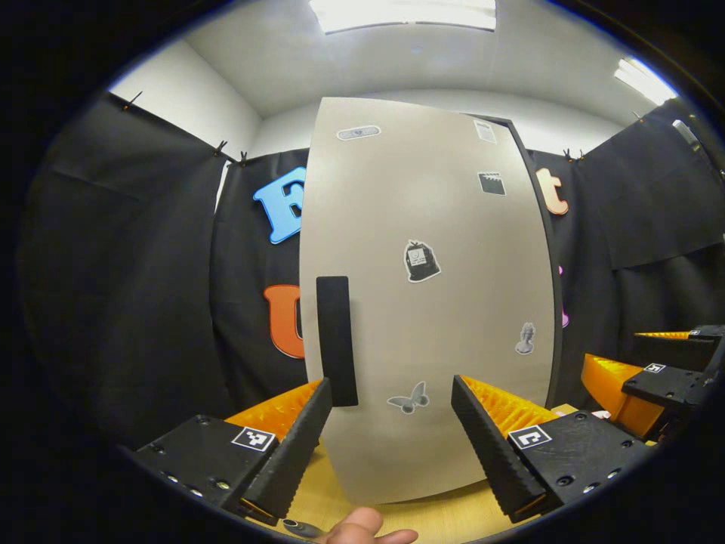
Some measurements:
[request] Please tell me whether the spot at pixel [518, 433] or the spot at pixel [290, 184] is farther from the camera.
[reply] the spot at pixel [290, 184]
[request] Estimate how far from the lens the spot at pixel [265, 319] is.
[reply] 77.7 centimeters
[request] Compute the norm of the vector from the spot at pixel [275, 119] to the spot at pixel [208, 171].
[reply] 92.8 centimeters
[request] Can you measure the spot at pixel [290, 184] to the spot at pixel [518, 433]?
[reply] 106.5 centimeters
[request] Need to know the nearer one: the spot at pixel [208, 171] or the spot at pixel [275, 119].
[reply] the spot at pixel [208, 171]
[request] The spot at pixel [260, 137] is how far from the spot at pixel [265, 319]?
[reply] 138.1 centimeters
[request] The spot at pixel [223, 180] — depth?
[reply] 92.8 centimeters
